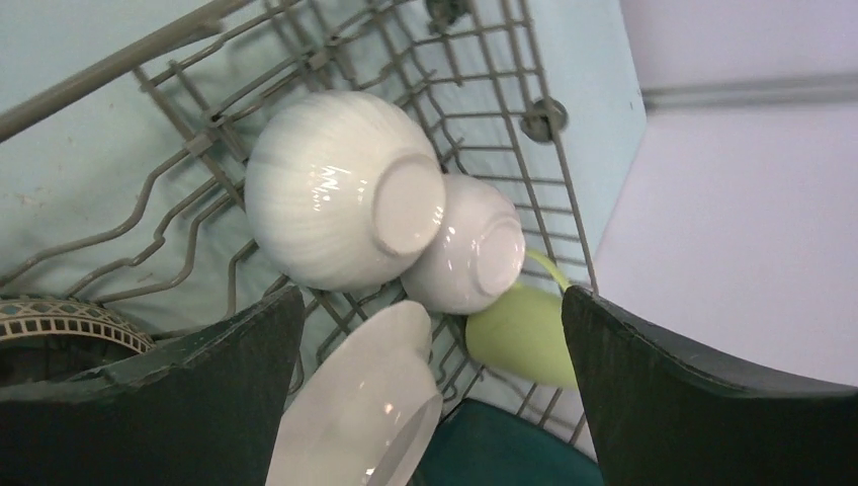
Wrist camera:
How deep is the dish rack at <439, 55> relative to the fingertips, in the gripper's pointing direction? Roughly 232 millimeters
